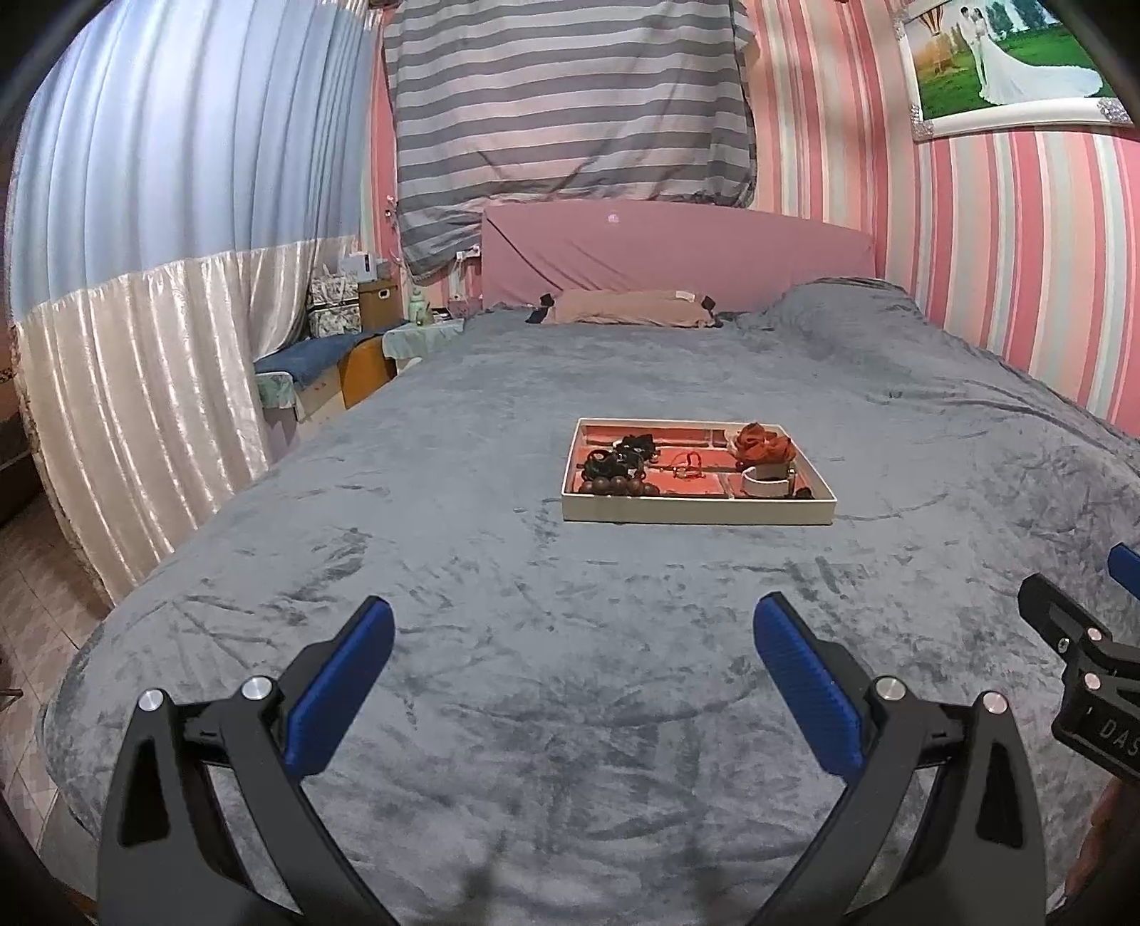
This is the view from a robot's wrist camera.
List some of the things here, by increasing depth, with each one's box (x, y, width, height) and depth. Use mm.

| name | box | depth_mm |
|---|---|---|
| white jewelry tray | [561, 418, 276, 108] | 491 |
| red fabric flower | [734, 423, 63, 44] | 565 |
| beige pillow | [543, 290, 174, 38] | 1763 |
| pink headboard | [482, 200, 394, 111] | 1793 |
| brown cardboard box | [339, 337, 58, 72] | 1888 |
| brown cardboard box | [358, 280, 47, 51] | 2027 |

